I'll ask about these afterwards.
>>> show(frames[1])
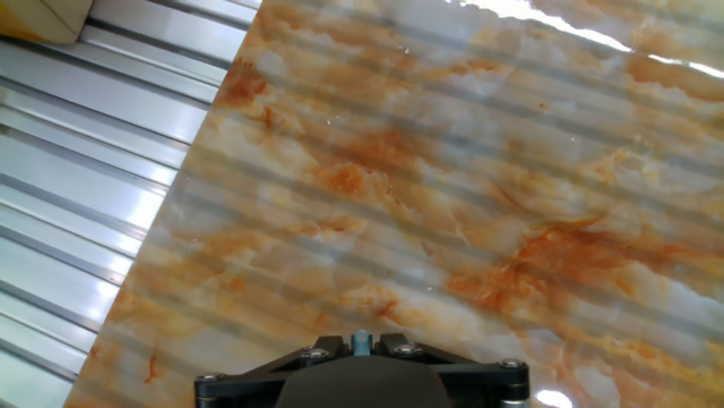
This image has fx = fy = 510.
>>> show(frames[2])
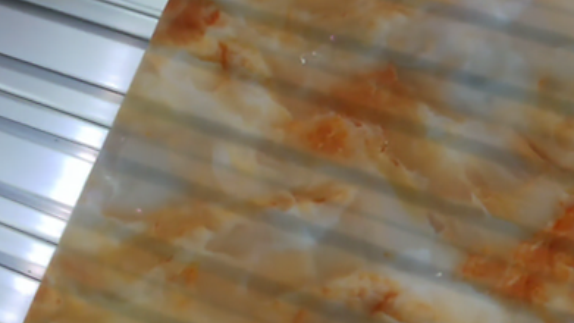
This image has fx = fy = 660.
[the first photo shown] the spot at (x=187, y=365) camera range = 389 millimeters
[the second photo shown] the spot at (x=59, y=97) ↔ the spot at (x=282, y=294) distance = 199 millimeters
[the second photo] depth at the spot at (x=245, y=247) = 406 millimeters
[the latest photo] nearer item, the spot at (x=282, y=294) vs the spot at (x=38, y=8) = The spot at (x=282, y=294)
